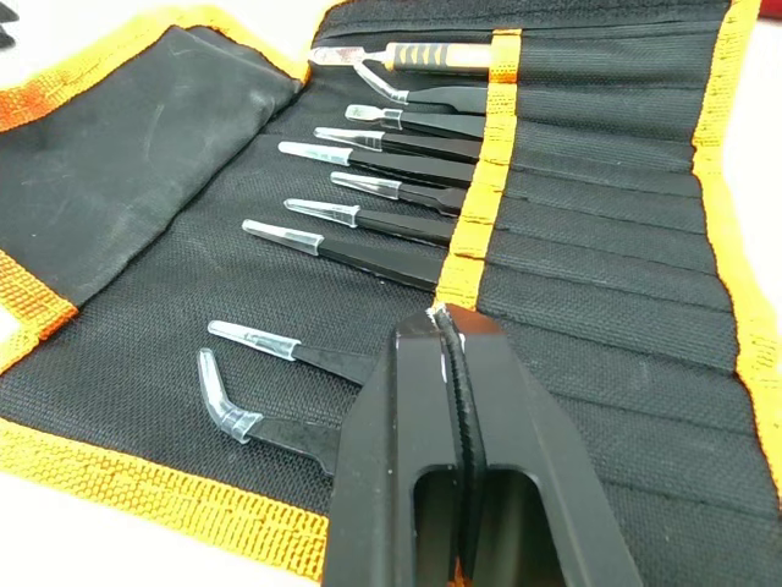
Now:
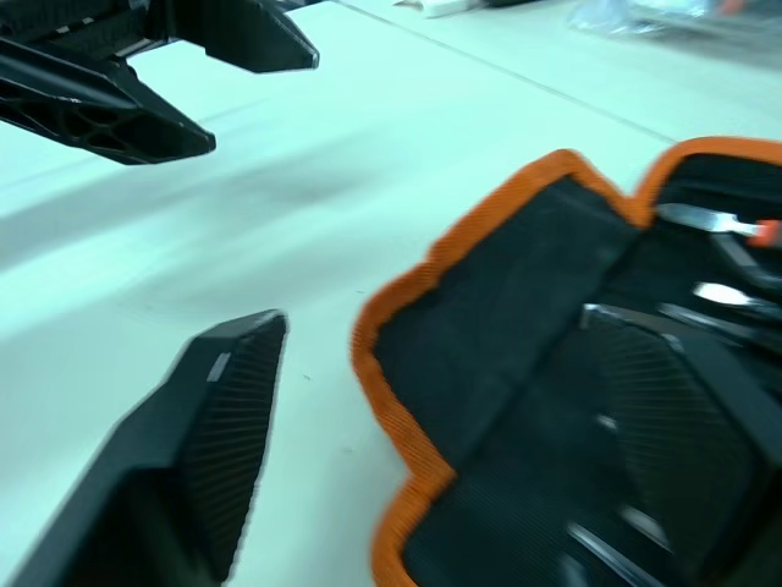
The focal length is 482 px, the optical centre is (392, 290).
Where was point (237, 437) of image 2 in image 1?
on the gripper
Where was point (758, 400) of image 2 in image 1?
on the gripper
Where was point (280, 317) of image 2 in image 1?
on the gripper
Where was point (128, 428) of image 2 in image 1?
on the gripper
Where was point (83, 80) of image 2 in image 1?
out of view
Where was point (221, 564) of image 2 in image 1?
on the gripper
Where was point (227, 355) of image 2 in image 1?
on the gripper
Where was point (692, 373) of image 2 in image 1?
on the gripper
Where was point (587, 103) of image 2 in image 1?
out of view
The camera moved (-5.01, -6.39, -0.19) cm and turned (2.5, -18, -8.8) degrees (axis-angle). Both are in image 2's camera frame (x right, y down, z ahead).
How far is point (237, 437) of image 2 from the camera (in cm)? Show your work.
In image 1: it moves with the camera, so can't triangulate
Depth: about 7.2 cm
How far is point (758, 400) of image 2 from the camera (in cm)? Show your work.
In image 1: it moves with the camera, so can't triangulate
Depth: about 6.2 cm
